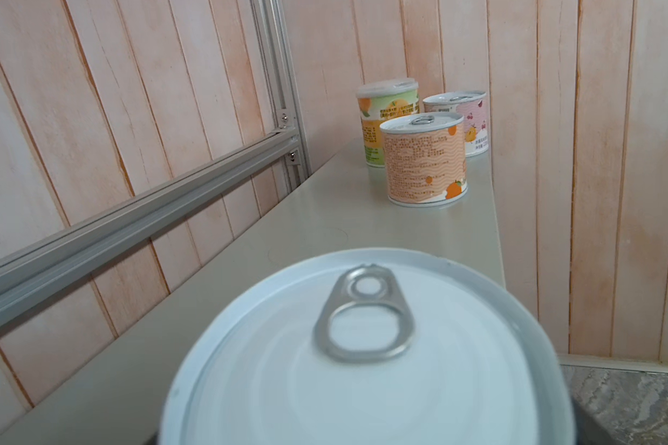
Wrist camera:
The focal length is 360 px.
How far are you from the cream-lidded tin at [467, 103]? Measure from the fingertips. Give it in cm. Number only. 35.3
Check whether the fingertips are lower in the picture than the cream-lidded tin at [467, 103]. yes
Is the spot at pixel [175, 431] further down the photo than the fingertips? yes
